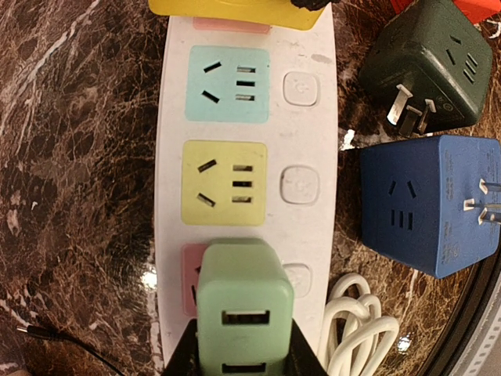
When shrinking the frame from the left edge only, which survives the crop longest, the mint green plug or the black adapter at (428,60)?
the black adapter
Name the side of the black adapter where the long white plastic power strip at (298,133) is, right or left.
left
Should the photographer's focus distance for the long white plastic power strip be set farther or nearer compared with that for the mint green plug?
farther
Would the mint green plug need a longer hook than the long white plastic power strip to pull it in to the camera?
no
